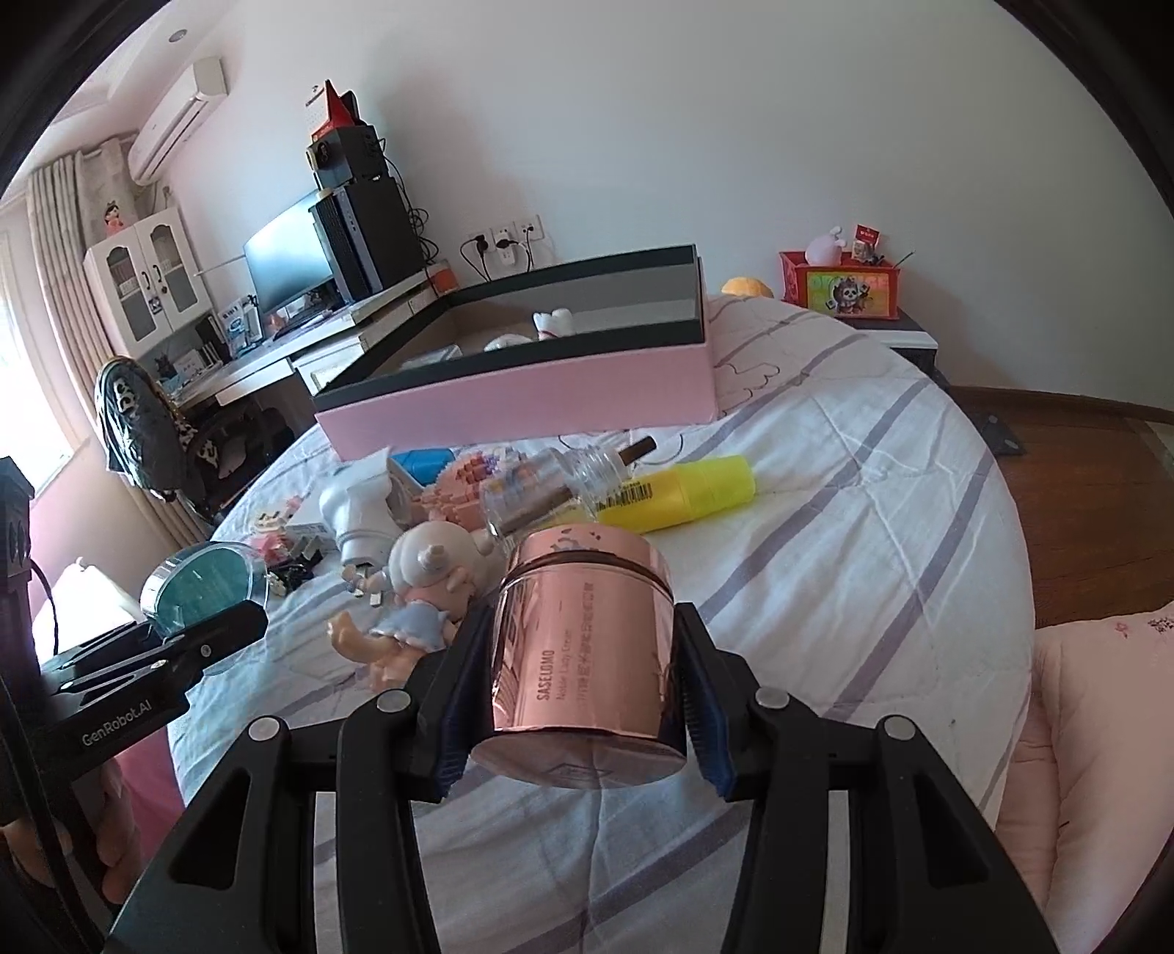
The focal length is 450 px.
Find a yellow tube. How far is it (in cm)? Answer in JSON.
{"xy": [687, 492], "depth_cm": 18.1}
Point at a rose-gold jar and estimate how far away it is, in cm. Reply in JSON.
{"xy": [580, 677], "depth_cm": 8.3}
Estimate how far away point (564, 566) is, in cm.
10.3
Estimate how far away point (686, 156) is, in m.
1.021
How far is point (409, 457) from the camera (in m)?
0.264
